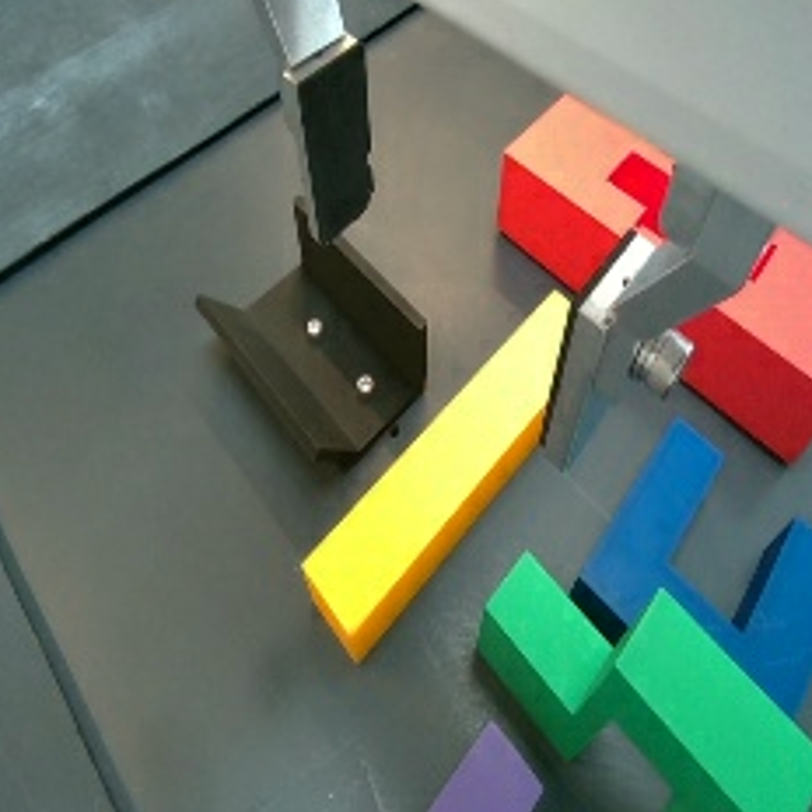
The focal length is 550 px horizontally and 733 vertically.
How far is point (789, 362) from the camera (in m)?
0.298
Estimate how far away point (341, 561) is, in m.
0.266
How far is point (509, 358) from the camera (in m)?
0.320
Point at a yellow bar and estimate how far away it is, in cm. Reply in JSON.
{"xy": [372, 565], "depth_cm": 26.5}
